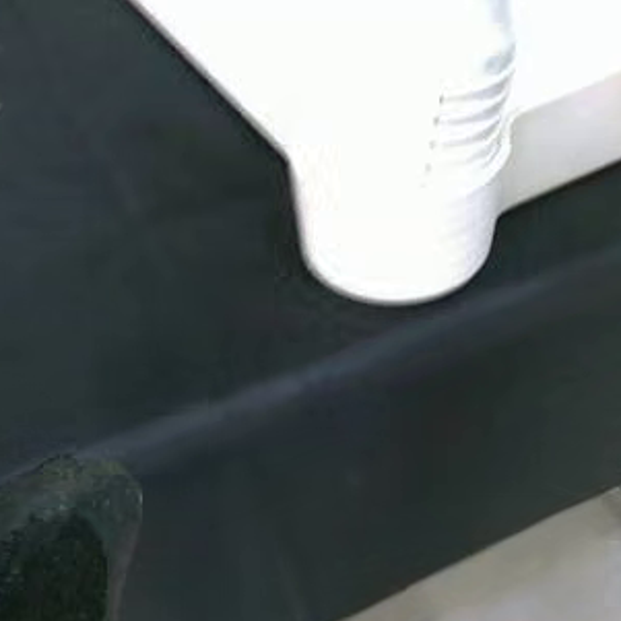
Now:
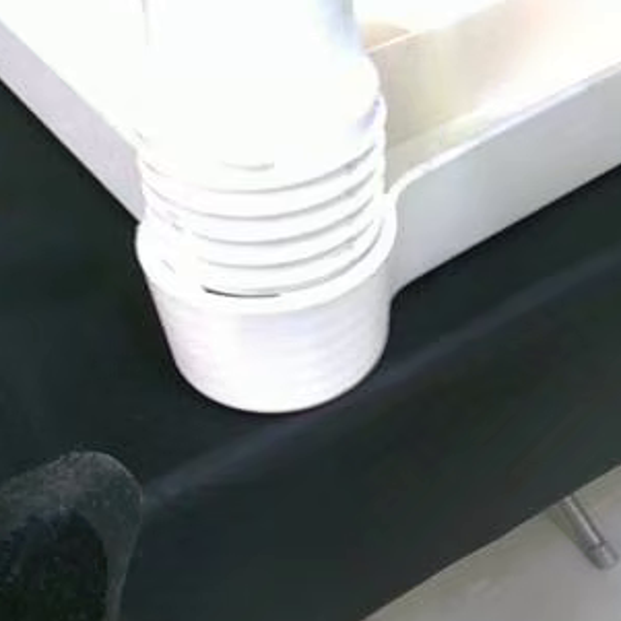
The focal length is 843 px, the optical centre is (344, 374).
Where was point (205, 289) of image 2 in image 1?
moved
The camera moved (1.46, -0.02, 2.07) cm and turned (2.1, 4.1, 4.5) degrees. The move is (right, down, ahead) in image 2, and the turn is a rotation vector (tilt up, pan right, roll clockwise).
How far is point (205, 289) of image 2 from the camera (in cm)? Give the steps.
Match in image 1: it moved, so can't triangulate
Estimated depth ≈ 18.9 cm
